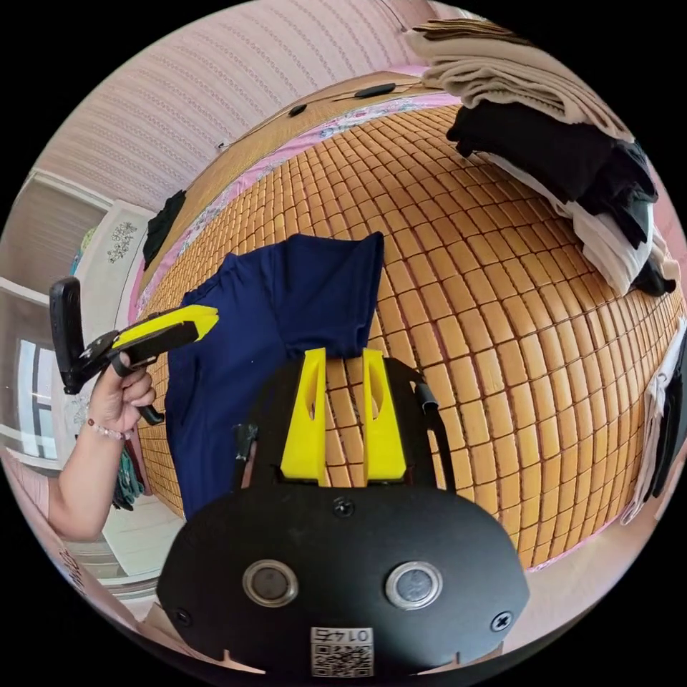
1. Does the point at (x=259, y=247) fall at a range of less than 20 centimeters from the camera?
no
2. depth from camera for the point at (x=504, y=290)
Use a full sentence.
From the lens, the point at (x=504, y=290) is about 15.8 centimeters away.
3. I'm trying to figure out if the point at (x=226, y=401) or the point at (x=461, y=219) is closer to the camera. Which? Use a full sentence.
The point at (x=226, y=401) and the point at (x=461, y=219) differ in depth, and the closer of them is the point at (x=461, y=219).
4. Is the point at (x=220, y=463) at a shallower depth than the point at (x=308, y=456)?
no
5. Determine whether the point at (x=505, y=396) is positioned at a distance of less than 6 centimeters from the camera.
no
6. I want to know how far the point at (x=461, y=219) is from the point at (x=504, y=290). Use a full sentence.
distance from the point at (x=461, y=219) to the point at (x=504, y=290) is roughly 10.1 centimeters
